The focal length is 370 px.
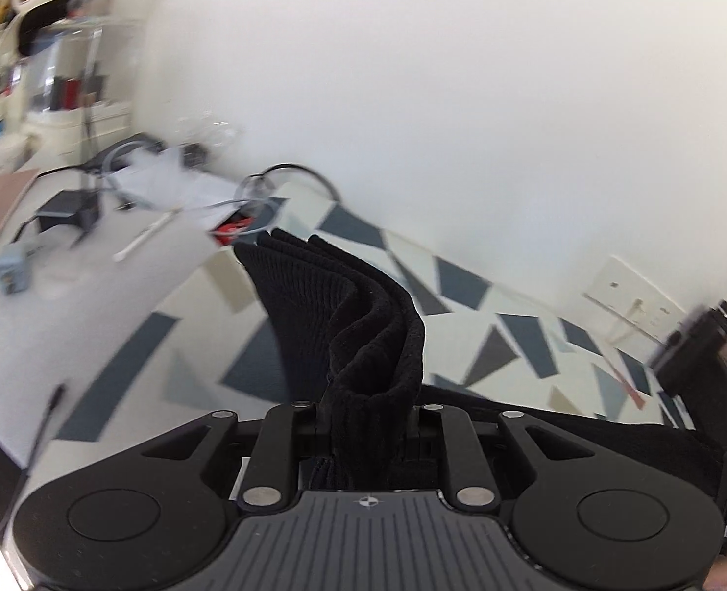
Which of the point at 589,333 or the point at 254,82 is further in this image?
the point at 589,333

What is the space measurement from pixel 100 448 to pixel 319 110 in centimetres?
51.0

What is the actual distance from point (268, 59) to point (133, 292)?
1.331 feet

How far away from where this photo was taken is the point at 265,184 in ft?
1.79

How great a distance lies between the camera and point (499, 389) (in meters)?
0.39

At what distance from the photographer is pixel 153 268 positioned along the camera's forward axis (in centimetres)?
30.5

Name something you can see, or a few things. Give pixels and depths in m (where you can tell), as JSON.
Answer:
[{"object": "black sweater", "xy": [366, 332]}, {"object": "patterned worktop", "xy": [469, 293], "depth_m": 0.536}]

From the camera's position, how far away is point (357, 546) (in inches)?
1.85

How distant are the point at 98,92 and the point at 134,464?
2.025 ft

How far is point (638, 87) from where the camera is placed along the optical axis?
37.7 cm

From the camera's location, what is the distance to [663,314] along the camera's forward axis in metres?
0.58

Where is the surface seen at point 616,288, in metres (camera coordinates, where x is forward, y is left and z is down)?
(0.573, -0.481, -0.015)

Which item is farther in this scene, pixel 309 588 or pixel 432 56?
pixel 432 56

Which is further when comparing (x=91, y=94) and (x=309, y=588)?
(x=91, y=94)

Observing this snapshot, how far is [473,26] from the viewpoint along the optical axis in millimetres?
391

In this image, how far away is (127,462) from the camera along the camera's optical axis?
60mm

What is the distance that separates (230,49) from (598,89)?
1.877 ft

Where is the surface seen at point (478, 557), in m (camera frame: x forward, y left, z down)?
(0.043, -0.017, 0.040)
